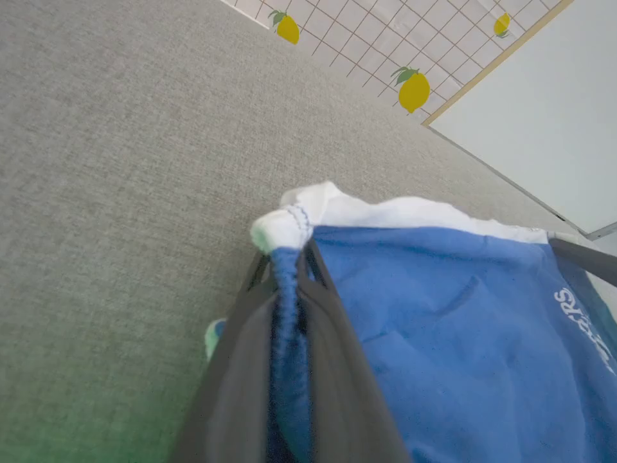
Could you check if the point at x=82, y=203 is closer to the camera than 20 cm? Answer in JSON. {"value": true}
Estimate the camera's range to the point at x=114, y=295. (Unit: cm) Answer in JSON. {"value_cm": 9}
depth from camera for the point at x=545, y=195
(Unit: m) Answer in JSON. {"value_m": 1.29}
